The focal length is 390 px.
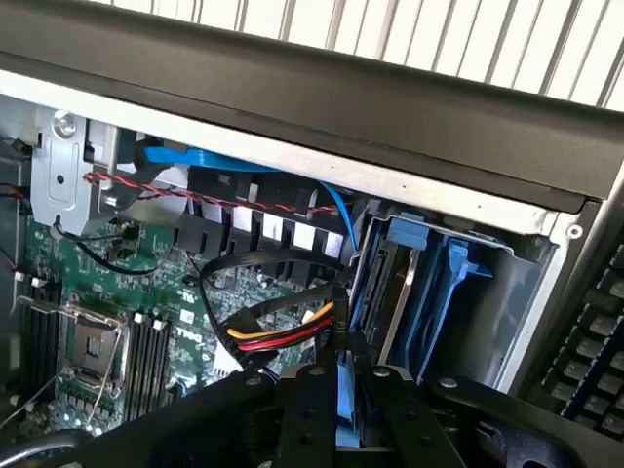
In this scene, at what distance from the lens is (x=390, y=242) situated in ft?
0.554

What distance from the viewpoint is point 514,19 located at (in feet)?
0.904

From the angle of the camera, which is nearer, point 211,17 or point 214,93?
point 214,93

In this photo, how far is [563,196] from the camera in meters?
0.134

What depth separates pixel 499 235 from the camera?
158 mm

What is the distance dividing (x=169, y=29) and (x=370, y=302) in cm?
14.6

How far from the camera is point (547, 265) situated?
14.4 centimetres

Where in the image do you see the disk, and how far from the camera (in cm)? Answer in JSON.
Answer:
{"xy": [398, 292], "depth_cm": 17.4}

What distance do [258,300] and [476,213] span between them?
23.6cm

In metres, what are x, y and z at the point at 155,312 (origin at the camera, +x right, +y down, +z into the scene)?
(-0.147, 0.070, 0.360)

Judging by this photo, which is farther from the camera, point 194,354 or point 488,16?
point 194,354

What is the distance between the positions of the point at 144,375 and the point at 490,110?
0.390 meters

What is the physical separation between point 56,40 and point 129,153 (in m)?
0.055

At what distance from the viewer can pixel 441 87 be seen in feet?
0.452

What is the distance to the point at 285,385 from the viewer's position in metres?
0.103

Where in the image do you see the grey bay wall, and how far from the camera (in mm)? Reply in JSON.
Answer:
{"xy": [507, 302], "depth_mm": 183}

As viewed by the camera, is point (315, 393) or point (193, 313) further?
point (193, 313)

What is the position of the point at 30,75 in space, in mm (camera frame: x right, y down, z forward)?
(-129, -75, 174)

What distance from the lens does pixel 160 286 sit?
0.362 metres
